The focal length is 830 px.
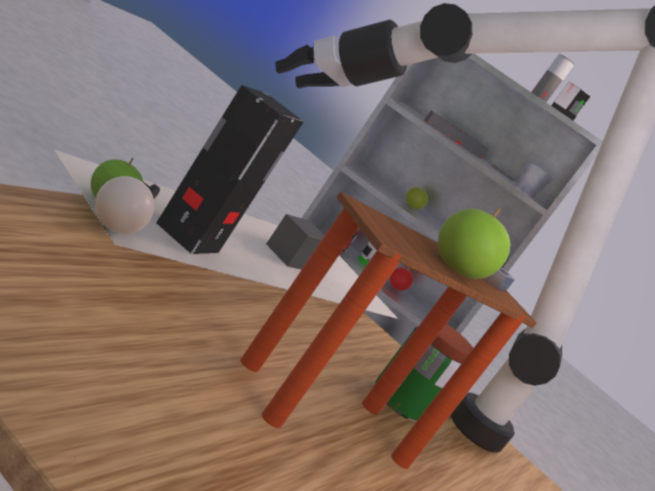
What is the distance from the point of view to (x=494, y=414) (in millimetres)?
1074

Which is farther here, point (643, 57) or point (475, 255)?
point (643, 57)

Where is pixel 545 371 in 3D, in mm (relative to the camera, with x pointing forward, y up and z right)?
(1039, -158, 273)

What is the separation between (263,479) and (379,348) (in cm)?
47.8

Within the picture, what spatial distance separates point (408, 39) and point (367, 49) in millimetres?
53

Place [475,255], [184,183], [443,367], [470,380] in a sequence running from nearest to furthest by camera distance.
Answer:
[475,255], [470,380], [443,367], [184,183]

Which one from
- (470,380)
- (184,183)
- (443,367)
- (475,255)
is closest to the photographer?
(475,255)

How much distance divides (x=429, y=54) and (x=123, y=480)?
671 mm

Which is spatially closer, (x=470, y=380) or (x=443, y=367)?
(x=470, y=380)

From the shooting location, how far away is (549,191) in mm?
2419

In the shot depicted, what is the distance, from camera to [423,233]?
2.540 metres

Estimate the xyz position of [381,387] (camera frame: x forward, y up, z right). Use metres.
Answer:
(0.957, -0.164, 0.062)

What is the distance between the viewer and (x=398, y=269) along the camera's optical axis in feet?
8.103

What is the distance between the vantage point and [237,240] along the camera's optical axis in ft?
3.958

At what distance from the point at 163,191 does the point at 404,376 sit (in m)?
0.467

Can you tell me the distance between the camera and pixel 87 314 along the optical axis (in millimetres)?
778

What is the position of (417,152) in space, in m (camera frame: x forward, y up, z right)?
(2.520, 0.283, 0.274)

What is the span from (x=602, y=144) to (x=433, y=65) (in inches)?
59.75

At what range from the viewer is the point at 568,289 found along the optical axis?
103.2 centimetres

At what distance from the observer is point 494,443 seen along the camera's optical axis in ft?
3.506

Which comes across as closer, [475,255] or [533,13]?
[475,255]

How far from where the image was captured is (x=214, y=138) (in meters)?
1.037

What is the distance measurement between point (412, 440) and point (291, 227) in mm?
453
